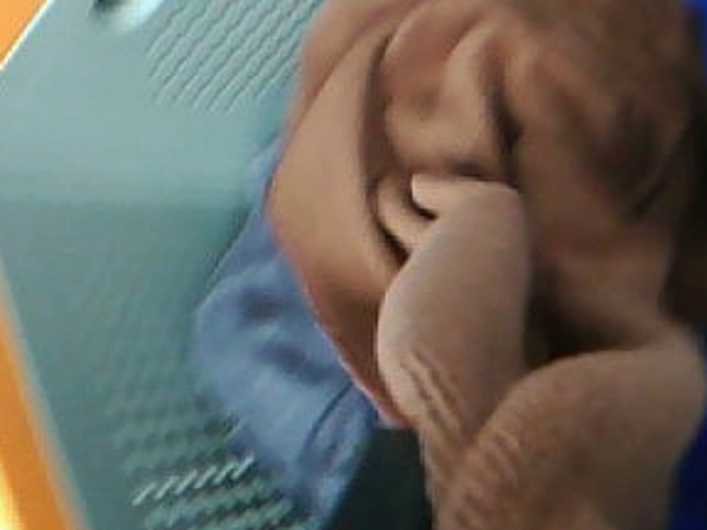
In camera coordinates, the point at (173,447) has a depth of 16.7 inches.
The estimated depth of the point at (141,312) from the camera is 17.6 inches.
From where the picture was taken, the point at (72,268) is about 17.1 inches away.
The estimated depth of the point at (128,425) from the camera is 16.3 inches.
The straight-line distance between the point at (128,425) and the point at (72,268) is 2.4 inches.
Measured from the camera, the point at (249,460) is 17.3 inches away.
